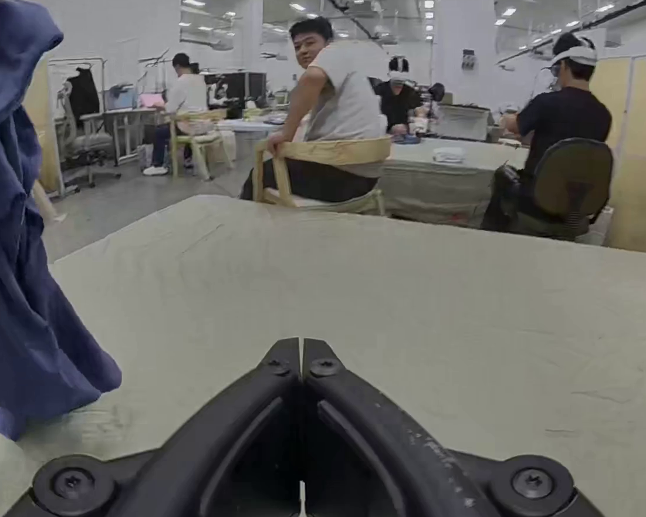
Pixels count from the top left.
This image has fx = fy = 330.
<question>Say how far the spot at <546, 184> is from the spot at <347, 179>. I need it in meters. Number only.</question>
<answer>0.88</answer>
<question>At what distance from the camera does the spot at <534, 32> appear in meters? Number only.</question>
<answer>5.03</answer>
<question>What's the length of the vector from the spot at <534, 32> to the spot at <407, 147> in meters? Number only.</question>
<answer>6.15</answer>
